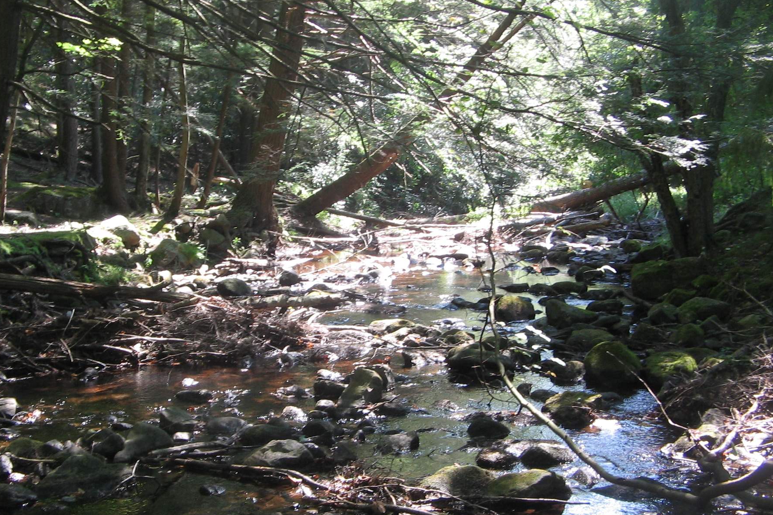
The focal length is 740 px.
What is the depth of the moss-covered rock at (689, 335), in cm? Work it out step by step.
Opposite edges: (668, 337), (704, 337)
Physical span ≈ 40.7 cm
Apparent span = 704 − 668 = 36 px
Depth = focal length × physical span ÷ apparent span = 740 × 40.7 ÷ 36 = 836.6 cm
